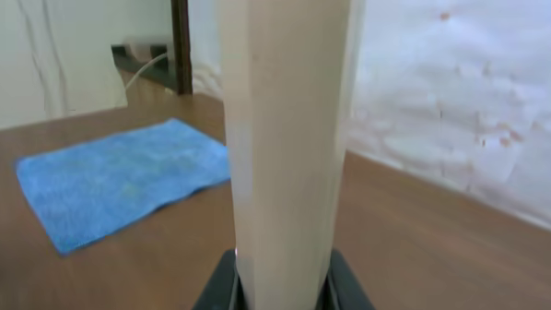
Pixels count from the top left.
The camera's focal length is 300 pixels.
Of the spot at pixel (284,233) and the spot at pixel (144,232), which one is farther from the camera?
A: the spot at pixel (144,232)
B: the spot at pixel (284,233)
A
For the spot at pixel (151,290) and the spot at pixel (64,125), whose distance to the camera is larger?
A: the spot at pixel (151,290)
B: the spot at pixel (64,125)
B
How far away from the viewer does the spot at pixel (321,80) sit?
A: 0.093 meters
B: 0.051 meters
B
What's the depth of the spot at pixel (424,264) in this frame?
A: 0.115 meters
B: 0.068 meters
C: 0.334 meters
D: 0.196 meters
C
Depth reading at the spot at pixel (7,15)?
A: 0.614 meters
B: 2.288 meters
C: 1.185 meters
C
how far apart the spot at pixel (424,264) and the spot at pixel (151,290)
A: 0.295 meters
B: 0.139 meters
A
